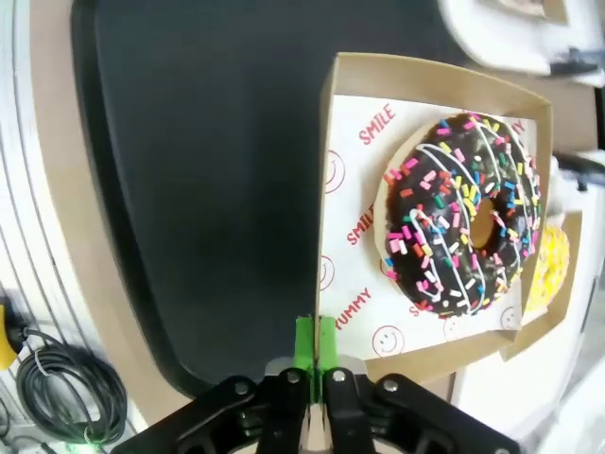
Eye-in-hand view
Query: Taking depth into account, what's the distance between the square cardboard holder at (x=353, y=81) and point (x=81, y=192)?
Result: It's about 17.1 cm.
Query: How far does the camera sit from the square cardboard holder at (x=353, y=81)?
Result: I'd estimate 12.2 cm.
Query: Between point (x=81, y=192) and point (x=336, y=395), which is nearer the lens?
Result: Going with point (x=336, y=395).
Query: Would point (x=139, y=17) be farther from the viewpoint than point (x=93, y=340)? Answer yes or no.
Result: No
Query: Give me the range from the camera to point (x=583, y=216).
Result: 32.6 cm or so.
Query: does the camera sit more than 10 cm from point (x=574, y=127)
Answer yes or no.
Result: Yes
Query: What's the camera depth reading for point (x=136, y=114)?
Result: Roughly 18.2 cm.
